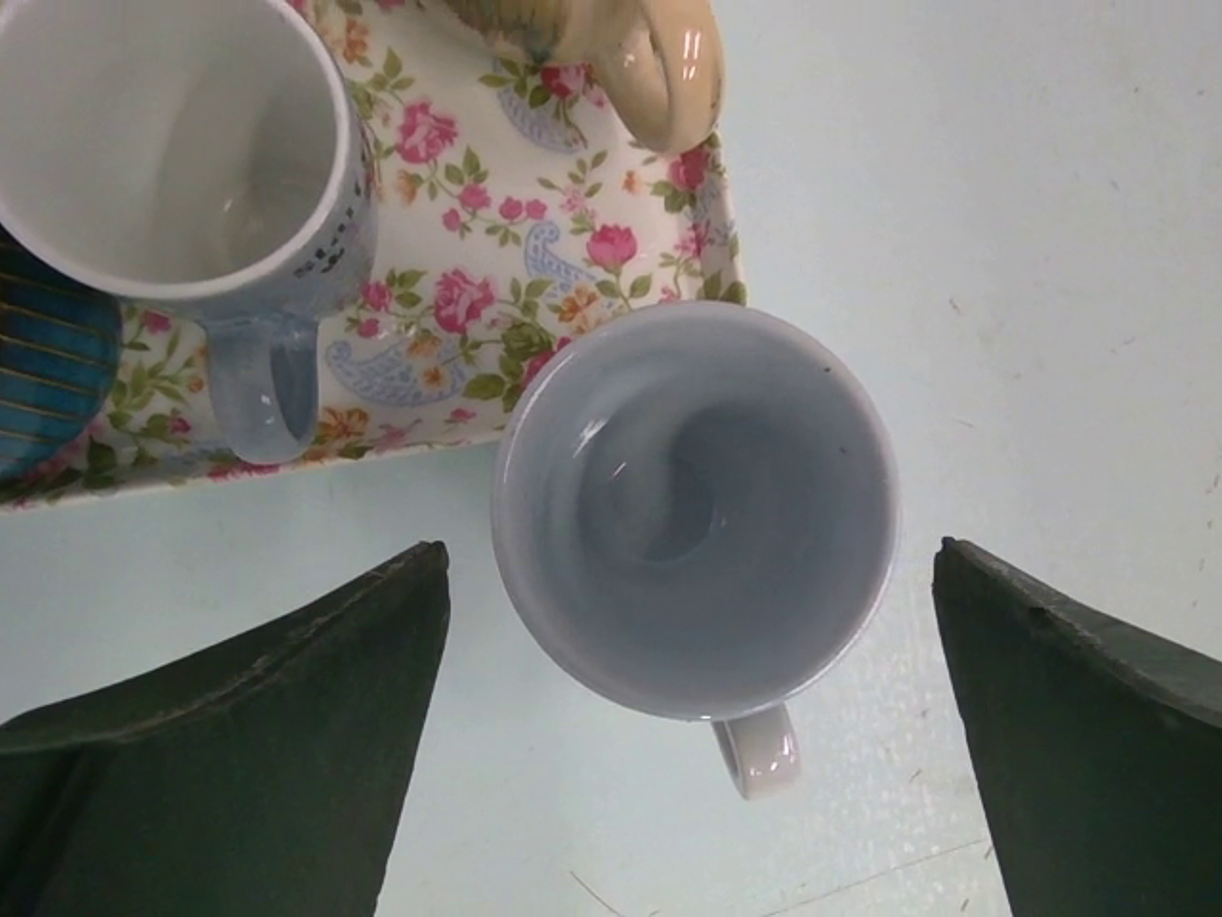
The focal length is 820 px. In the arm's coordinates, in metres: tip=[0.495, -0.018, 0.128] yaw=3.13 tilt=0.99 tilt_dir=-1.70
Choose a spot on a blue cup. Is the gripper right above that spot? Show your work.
Blue cup: pixel (0, 329)
Going straight down, the gripper lands at: (634, 558)
Error right in the image ≈ -0.145 m
Error up in the image ≈ 0.050 m
Image right, in the arm's axes = (cos(yaw), sin(yaw)) = (cos(3.13), sin(3.13)) = (-1.000, 0.012)
Image up, in the arm's axes = (-sin(yaw), cos(yaw)) = (-0.012, -1.000)
Move = error right × image right + error up × image up = -0.145 × (-1.000, 0.012) + 0.050 × (-0.012, -1.000) = (0.144, -0.052) m
Goal = tip + move = (0.495, -0.018) + (0.144, -0.052) = (0.639, -0.070) m
Length of the move = √(0.144² + (-0.052)²) = 0.153 m
Lined up (within 0.02 m)? 0.153 ≥ 0.02, so no
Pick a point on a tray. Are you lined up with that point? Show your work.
Tray: pixel (550, 228)
Going straight down, the gripper lands at: (634, 558)
Error right in the image ≈ -0.028 m
Error up in the image ≈ 0.104 m
Image right, in the arm's axes = (cos(yaw), sin(yaw)) = (cos(3.13), sin(3.13)) = (-1.000, 0.012)
Image up, in the arm's axes = (-sin(yaw), cos(yaw)) = (-0.012, -1.000)
Move = error right × image right + error up × image up = -0.028 × (-1.000, 0.012) + 0.104 × (-0.012, -1.000) = (0.027, -0.104) m
Goal = tip + move = (0.495, -0.018) + (0.027, -0.104) = (0.522, -0.122) m
Length of the move = √(0.027² + (-0.104)²) = 0.107 m
Lined up (within 0.02 m)? 0.107 ≥ 0.02, so no
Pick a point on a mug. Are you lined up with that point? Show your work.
Mug: pixel (163, 142)
Going straight down, the gripper lands at: (634, 558)
Error right in the image ≈ -0.122 m
Error up in the image ≈ 0.104 m
Image right, in the arm's axes = (cos(yaw), sin(yaw)) = (cos(3.13), sin(3.13)) = (-1.000, 0.012)
Image up, in the arm's axes = (-sin(yaw), cos(yaw)) = (-0.012, -1.000)
Move = error right × image right + error up × image up = -0.122 × (-1.000, 0.012) + 0.104 × (-0.012, -1.000) = (0.121, -0.105) m
Goal = tip + move = (0.495, -0.018) + (0.121, -0.105) = (0.616, -0.123) m
Length of the move = √(0.121² + (-0.105)²) = 0.160 m
Lined up (within 0.02 m)? 0.160 ≥ 0.02, so no
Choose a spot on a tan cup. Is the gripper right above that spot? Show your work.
Tan cup: pixel (646, 42)
Going straight down, the gripper lands at: (634, 558)
Error right in the image ≈ -0.004 m
Error up in the image ≈ 0.128 m
Image right, in the arm's axes = (cos(yaw), sin(yaw)) = (cos(3.13), sin(3.13)) = (-1.000, 0.012)
Image up, in the arm's axes = (-sin(yaw), cos(yaw)) = (-0.012, -1.000)
Move = error right × image right + error up × image up = -0.004 × (-1.000, 0.012) + 0.128 × (-0.012, -1.000) = (0.002, -0.128) m
Goal = tip + move = (0.495, -0.018) + (0.002, -0.128) = (0.497, -0.146) m
Length of the move = √(0.002² + (-0.128)²) = 0.128 m
Lined up (within 0.02 m)? 0.128 ≥ 0.02, so no
